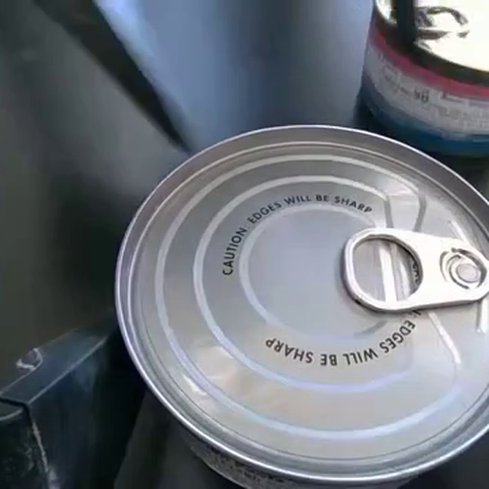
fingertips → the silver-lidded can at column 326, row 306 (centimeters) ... 2
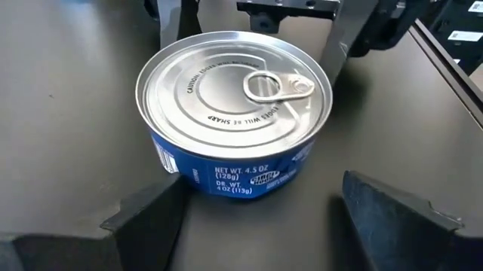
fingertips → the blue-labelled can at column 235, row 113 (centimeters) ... 3
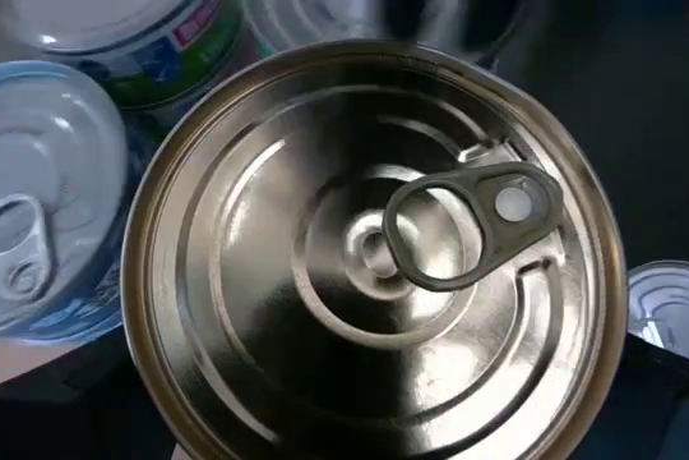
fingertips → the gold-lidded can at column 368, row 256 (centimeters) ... 4
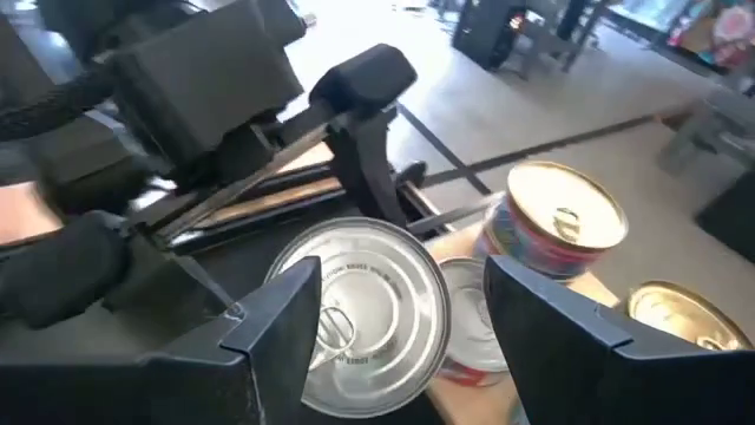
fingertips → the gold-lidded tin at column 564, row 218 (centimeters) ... 20
